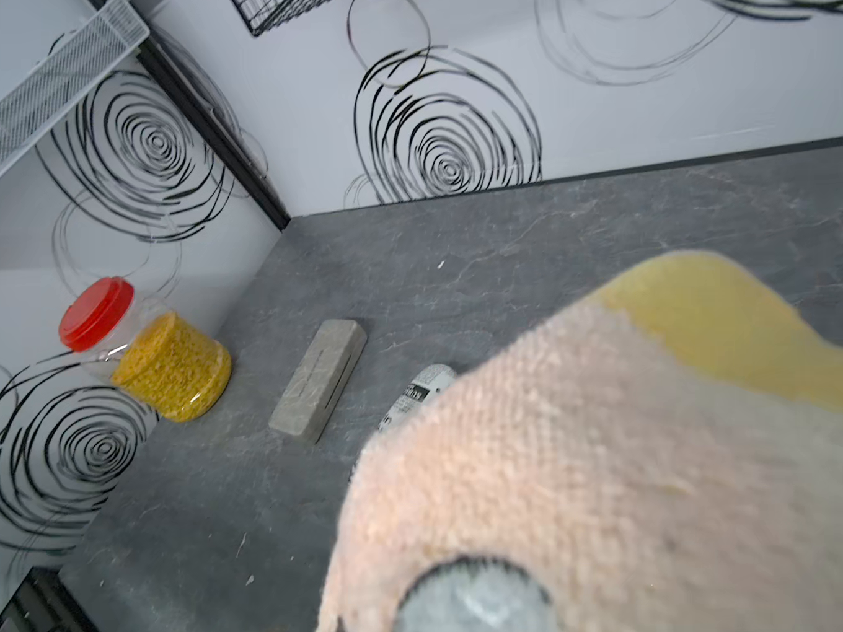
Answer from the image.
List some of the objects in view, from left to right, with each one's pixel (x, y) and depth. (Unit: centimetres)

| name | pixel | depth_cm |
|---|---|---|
| plastic jar with red lid | [130, 339] | 56.2 |
| gray rectangular block | [315, 387] | 52.2 |

